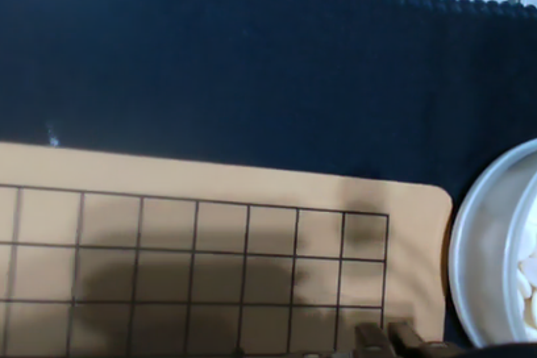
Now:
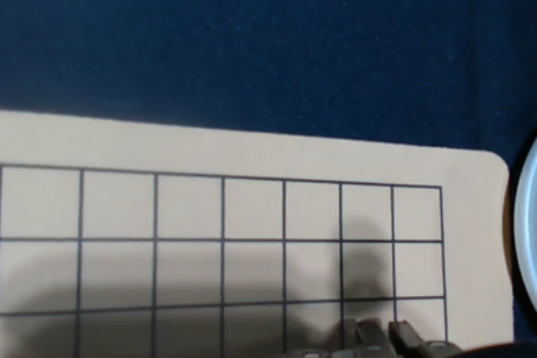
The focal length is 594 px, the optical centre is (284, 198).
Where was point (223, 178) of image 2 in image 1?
[197, 201]
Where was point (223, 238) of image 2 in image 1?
[193, 250]
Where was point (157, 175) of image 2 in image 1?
[143, 198]
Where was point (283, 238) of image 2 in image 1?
[245, 252]
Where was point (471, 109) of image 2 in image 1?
[424, 149]
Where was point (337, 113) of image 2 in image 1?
[301, 150]
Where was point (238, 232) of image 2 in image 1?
[208, 245]
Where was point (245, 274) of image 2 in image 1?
[211, 280]
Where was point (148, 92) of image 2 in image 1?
[139, 129]
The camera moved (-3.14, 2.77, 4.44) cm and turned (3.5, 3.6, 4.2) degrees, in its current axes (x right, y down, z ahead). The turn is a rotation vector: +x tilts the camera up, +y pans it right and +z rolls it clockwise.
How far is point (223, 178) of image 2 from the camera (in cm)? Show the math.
Match in image 1: (197, 201)
Lens distortion: small
Corrected for the turn = (197, 201) rotated by (-3.5, -3.6, -4.2) degrees = (160, 245)
Parallax in y = 245 - 178 = 67 px
Pixels from centre = 245 - 198 = 47 px
Depth = (focal length · move down - pixels from centre · move ahead) / parallax = (594 · 2.77 - 47 · 4.44) / 67 = (1645.38 - 208.68) / 67 = 1436.7 / 67 = 21.4 cm
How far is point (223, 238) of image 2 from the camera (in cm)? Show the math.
Match in image 1: (193, 250)
Lens distortion: small
Corrected for the turn = (193, 250) rotated by (-3.5, -3.6, -4.2) degrees = (159, 296)
Parallax in x = 159 - 223 = -64 px
Pixels from centre = 159 - 284 = -125 px
Depth = (focal length · move right - pixels from centre · move ahead) / parallax = (594 · (-3.14) - (-125) · 4.44) / (-64) = (-1865.16 - (-555)) / (-64) = -1310.16 / (-64) = 20.5 cm
